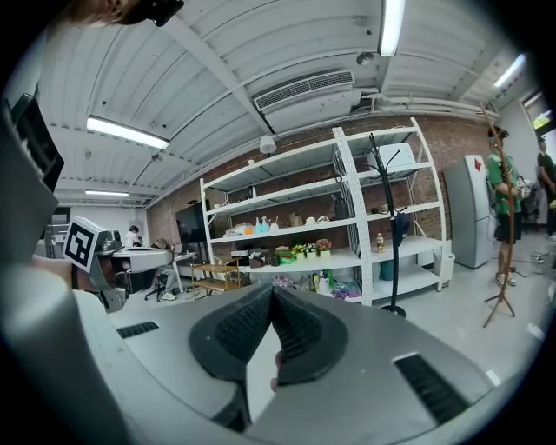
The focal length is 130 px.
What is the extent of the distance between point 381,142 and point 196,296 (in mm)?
3673

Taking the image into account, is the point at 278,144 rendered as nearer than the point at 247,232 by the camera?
No

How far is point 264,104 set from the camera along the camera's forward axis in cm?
134.6

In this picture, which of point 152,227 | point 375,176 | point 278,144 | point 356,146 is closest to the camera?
point 375,176

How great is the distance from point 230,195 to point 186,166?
1.523 metres

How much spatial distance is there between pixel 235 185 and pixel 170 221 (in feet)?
9.286

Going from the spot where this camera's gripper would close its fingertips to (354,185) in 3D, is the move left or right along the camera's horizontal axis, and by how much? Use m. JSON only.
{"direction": "right", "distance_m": 0.780}

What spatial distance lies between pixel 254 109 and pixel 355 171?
1532mm

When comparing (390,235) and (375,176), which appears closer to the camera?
(375,176)

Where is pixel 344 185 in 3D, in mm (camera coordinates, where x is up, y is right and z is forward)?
(515, 974, 1676)

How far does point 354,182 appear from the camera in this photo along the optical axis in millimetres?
1140

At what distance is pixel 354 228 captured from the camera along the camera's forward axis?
5.432 feet

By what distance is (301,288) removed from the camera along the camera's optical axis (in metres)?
1.627

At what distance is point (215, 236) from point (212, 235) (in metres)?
0.045

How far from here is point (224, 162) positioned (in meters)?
2.496

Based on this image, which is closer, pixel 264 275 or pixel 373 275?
pixel 373 275

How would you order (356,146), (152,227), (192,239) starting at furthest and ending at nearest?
(152,227) → (192,239) → (356,146)

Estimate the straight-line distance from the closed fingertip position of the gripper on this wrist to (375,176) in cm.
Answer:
146.5

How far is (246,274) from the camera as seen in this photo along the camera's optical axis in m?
2.035

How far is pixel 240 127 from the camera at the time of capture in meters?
2.002

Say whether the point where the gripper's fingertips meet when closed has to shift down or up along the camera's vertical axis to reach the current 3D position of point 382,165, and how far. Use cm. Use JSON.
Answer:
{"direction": "up", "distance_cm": 55.0}

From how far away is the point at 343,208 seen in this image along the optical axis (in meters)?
1.222

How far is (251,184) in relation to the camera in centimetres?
220.9

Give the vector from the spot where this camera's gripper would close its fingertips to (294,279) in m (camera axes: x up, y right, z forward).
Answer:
(-0.877, 0.333, 1.913)

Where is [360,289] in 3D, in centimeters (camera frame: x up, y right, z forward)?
(-85.9, 109.4, 138.5)

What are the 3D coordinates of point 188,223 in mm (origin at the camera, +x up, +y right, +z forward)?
(-30, -1706, 2337)

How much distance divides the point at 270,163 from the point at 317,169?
760 mm
